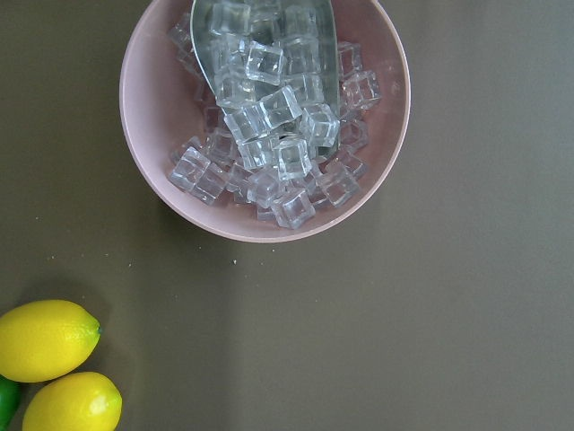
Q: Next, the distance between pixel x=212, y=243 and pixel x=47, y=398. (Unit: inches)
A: 7.3 inches.
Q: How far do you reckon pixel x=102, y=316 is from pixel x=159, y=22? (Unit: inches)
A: 10.5 inches.
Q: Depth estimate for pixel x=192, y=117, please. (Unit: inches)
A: 14.2 inches.
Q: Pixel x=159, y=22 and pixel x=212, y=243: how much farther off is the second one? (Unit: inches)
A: 3.6 inches.
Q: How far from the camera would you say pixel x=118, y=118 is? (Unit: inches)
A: 15.0 inches.
